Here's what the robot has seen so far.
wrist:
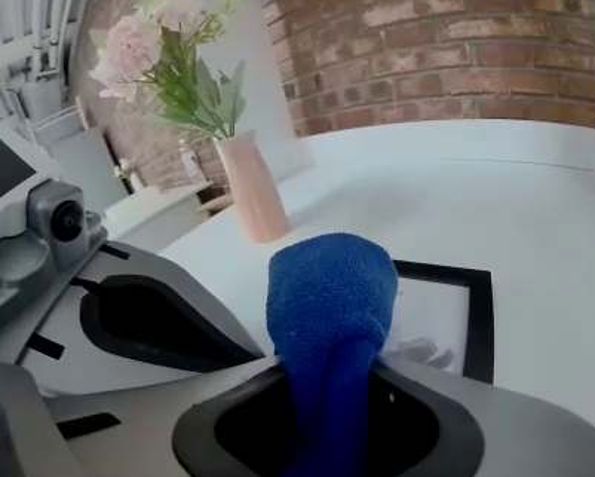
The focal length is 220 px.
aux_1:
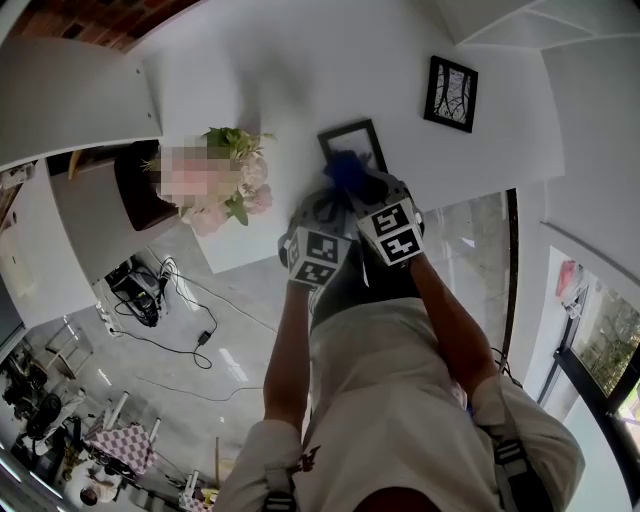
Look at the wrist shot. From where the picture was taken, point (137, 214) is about 0.91 m away.
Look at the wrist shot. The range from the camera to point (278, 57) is 0.55 m.
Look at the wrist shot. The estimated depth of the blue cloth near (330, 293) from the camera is 0.09 m.
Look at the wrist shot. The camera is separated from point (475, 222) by 0.19 m.
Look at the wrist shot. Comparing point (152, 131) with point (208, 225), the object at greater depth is point (152, 131).
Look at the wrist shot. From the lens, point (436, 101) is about 0.39 m away.
